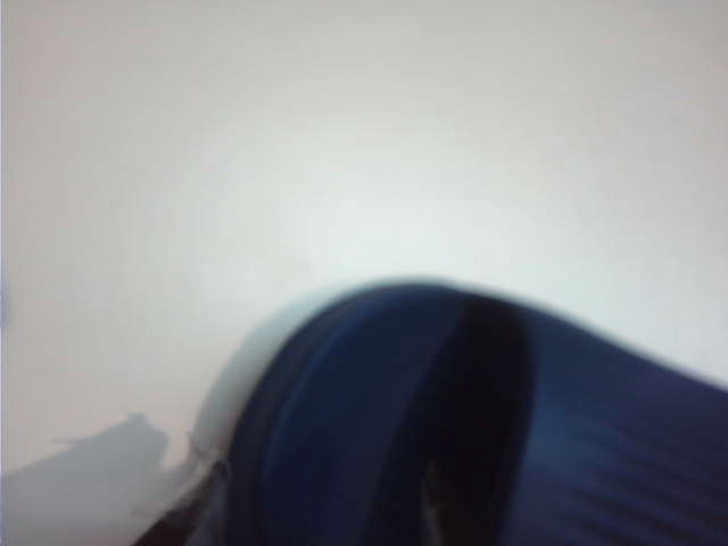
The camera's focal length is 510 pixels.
[request] What's the z-distance of the spot at pixel (680, 328) from the camera, in mm?
[reply] 224 mm
[request] Say which is nearer to the lens: the spot at pixel (363, 433) or the spot at pixel (182, 123).
[reply] the spot at pixel (363, 433)
[request] Is the camera more than 180 mm away from the spot at pixel (581, 171)? Write 1 for yes and 0 for no.
[reply] 1
[request] the depth at the spot at pixel (25, 365), in mm?
[reply] 130 mm
[request] I'd like the distance from the camera to the spot at pixel (382, 400). I need it in mm.
[reply] 144 mm
[request] Measure the spot at pixel (363, 433) to the spot at pixel (680, 328), straight line. I need it in mm.
[reply] 161 mm
